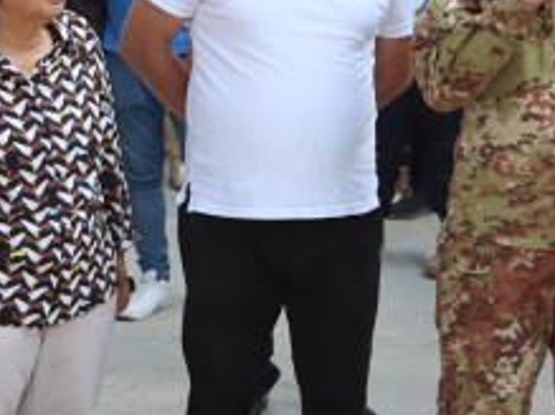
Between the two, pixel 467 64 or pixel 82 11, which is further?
pixel 82 11

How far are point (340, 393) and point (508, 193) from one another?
27.0 inches

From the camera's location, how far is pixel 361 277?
393 centimetres

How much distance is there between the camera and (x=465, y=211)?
3.68 m

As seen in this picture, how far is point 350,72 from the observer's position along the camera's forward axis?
12.6 feet

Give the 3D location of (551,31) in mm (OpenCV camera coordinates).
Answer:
(569, -367, 3555)

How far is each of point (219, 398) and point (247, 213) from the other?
459 mm

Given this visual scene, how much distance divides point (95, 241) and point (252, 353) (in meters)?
0.48

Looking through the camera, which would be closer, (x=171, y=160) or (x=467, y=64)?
(x=467, y=64)

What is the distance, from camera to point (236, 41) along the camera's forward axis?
149 inches

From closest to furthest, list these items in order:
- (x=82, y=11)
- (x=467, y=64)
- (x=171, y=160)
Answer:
(x=467, y=64) < (x=82, y=11) < (x=171, y=160)

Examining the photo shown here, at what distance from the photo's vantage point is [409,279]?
715 cm

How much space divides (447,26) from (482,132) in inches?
10.0

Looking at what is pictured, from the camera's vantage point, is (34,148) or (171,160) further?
(171,160)

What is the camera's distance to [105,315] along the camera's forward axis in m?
3.77

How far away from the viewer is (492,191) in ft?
11.9

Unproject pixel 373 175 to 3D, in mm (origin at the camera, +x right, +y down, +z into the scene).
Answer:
(220, -72, 3935)

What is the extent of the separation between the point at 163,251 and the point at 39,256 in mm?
3022

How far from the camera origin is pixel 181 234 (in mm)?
3999

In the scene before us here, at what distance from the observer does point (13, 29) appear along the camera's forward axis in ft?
11.8

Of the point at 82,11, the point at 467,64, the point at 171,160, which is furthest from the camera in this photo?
the point at 171,160

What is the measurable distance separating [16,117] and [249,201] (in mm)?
555

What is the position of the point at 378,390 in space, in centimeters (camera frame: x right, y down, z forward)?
(34, 62, 578)
